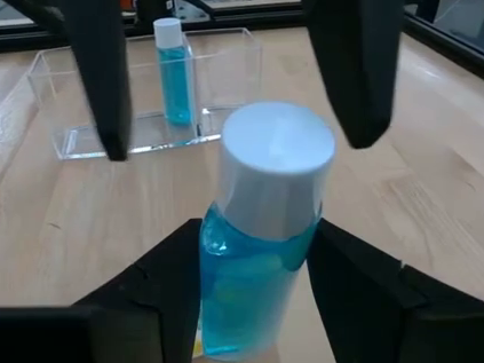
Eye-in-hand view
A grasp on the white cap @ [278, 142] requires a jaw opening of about 20 millimeters.
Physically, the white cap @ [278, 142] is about 28 millimeters in length.
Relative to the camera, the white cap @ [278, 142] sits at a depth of 71 millimeters.
